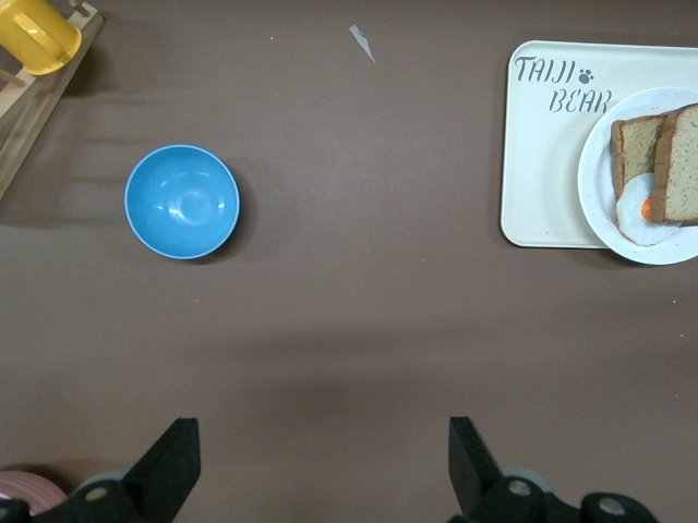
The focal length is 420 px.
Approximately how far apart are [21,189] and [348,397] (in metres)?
0.50

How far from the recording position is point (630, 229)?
0.55 m

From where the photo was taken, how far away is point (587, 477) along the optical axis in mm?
591

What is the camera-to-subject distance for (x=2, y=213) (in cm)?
53.7

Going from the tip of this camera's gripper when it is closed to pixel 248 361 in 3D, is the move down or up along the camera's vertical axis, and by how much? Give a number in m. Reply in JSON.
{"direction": "down", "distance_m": 0.064}

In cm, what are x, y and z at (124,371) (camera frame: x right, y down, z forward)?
(-30.3, 14.0, 55.9)

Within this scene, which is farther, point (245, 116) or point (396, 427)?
point (396, 427)

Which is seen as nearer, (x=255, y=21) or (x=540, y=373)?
(x=255, y=21)

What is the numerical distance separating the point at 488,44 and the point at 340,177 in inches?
10.18

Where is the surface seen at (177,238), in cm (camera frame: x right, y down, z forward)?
(-22.2, -3.6, 53.4)

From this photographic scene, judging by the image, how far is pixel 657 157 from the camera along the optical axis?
1.694 ft

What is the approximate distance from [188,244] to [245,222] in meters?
0.08

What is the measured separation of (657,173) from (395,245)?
13.15 inches

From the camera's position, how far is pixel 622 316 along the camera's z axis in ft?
1.90

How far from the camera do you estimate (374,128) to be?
54.8 centimetres

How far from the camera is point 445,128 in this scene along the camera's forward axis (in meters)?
0.55

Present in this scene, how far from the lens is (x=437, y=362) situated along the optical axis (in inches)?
22.58

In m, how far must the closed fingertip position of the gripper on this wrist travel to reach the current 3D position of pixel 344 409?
0.43

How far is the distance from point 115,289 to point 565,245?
1.978 feet

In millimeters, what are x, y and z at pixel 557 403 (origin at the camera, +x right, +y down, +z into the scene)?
(286, 191, 584)

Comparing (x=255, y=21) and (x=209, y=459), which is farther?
(x=209, y=459)

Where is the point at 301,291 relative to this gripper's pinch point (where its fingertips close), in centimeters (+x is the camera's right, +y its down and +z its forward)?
(-5.7, -2.9, 39.5)

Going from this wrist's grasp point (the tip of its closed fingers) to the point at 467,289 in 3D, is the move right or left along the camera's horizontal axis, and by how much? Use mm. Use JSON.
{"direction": "right", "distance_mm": 165}

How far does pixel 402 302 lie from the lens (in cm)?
56.6

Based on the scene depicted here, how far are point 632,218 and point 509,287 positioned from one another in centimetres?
17.5
